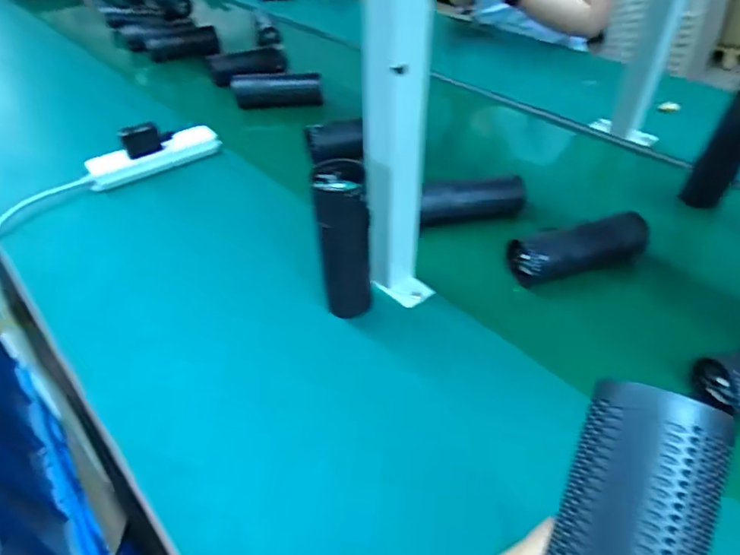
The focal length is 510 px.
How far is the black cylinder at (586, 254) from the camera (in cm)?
61.3
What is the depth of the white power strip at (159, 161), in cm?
78.3
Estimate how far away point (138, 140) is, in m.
0.752
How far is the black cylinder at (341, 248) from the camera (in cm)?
51.3
